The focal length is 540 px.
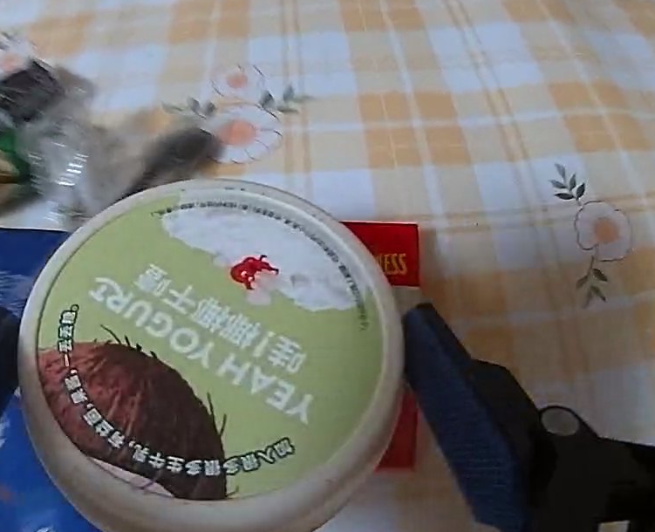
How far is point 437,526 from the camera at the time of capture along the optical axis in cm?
16.6

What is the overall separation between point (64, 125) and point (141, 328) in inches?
6.06

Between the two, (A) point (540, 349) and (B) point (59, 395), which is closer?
(B) point (59, 395)

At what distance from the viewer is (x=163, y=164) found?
23.7 centimetres

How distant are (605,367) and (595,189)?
86mm

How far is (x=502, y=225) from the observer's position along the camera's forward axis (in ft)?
0.735

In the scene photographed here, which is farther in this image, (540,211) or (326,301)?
(540,211)

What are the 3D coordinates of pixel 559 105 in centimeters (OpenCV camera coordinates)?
(12.7, -7.8, 25.9)

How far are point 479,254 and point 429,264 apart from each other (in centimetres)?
2.2

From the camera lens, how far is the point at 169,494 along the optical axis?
0.277ft

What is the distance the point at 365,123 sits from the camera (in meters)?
0.253

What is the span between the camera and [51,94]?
240 millimetres

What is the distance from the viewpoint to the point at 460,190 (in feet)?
0.767

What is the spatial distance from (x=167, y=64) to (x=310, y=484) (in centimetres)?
25.5

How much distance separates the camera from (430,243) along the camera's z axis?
0.722 ft

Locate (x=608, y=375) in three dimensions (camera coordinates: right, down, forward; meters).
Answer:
(0.113, 0.047, 0.190)

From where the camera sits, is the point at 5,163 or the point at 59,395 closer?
the point at 59,395

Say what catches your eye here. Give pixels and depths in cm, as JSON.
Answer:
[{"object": "yogurt tub", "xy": [213, 364], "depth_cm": 10.0}]
